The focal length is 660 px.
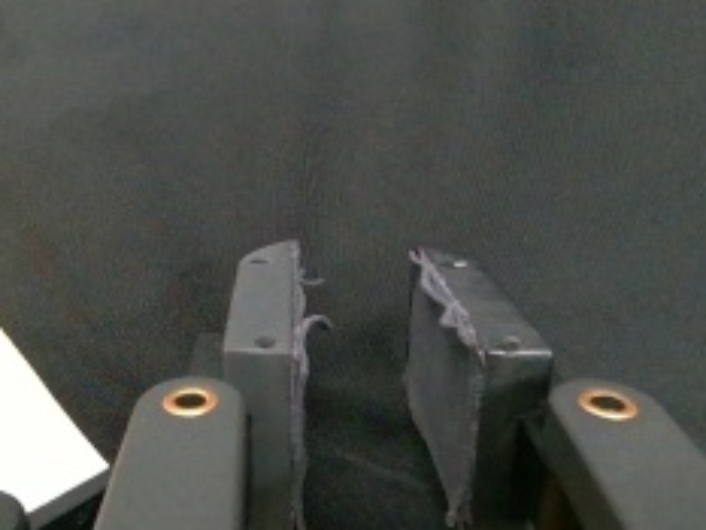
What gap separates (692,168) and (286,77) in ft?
0.350

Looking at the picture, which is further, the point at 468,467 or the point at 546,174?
the point at 546,174

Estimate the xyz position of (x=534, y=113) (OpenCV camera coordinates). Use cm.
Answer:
(4.7, -3.9, 17.8)

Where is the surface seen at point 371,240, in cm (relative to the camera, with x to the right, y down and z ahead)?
(0.4, -0.6, 16.1)

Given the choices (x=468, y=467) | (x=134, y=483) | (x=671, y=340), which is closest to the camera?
(x=134, y=483)

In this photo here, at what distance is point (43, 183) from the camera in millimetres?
151

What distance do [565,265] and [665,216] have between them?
29 mm

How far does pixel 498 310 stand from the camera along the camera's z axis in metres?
0.089

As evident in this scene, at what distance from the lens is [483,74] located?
18.0 cm

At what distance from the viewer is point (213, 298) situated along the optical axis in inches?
5.83

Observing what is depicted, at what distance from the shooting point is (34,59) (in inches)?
6.43

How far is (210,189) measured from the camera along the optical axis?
158 mm

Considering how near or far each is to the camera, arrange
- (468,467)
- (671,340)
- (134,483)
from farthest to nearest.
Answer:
1. (671,340)
2. (468,467)
3. (134,483)

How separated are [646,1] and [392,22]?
0.240 ft

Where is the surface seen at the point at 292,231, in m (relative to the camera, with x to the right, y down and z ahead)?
(-0.015, -0.008, 0.159)

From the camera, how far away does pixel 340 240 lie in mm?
160

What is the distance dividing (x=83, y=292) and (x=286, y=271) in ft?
0.213

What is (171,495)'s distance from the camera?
58 millimetres

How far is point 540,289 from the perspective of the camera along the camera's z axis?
6.38 inches

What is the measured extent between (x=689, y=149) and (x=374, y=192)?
0.083 m

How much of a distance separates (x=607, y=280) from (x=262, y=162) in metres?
0.088

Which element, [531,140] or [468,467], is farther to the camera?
[531,140]

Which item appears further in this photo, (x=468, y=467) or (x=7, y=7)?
(x=7, y=7)
